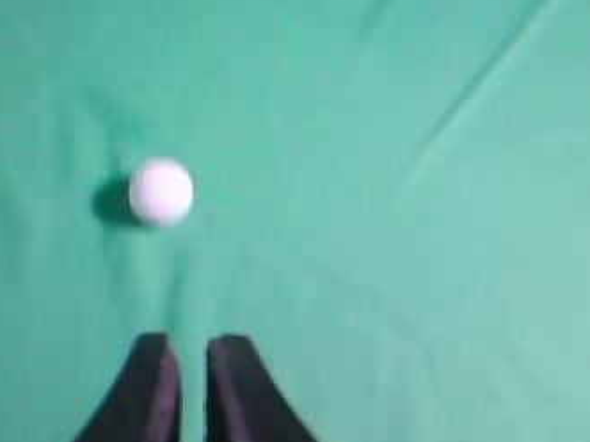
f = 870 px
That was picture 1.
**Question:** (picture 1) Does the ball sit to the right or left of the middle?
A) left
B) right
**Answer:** A) left

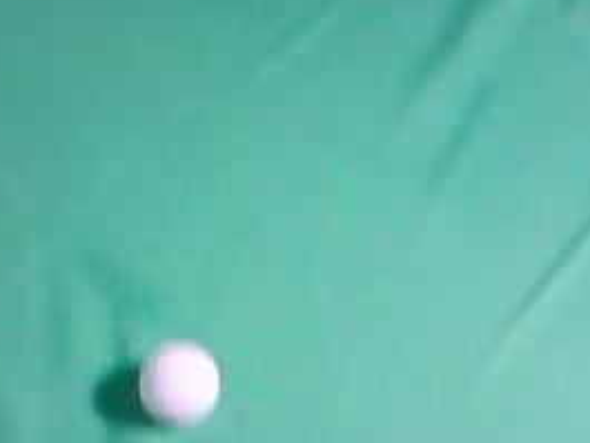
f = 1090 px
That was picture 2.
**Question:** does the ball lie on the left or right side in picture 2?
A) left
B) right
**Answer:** A) left

